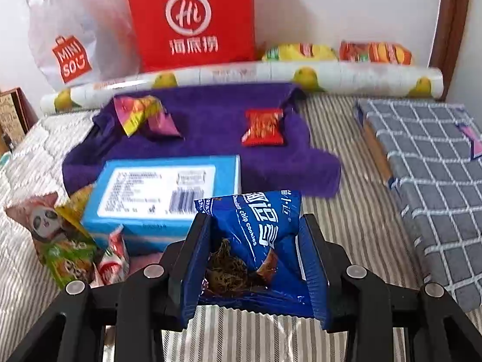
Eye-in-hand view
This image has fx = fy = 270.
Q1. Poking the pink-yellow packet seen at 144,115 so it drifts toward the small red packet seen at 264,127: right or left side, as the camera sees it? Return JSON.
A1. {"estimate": "left"}

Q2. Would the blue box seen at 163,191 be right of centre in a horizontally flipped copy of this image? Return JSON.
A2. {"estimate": "yes"}

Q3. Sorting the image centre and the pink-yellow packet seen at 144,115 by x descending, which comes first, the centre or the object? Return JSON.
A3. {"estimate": "the centre"}

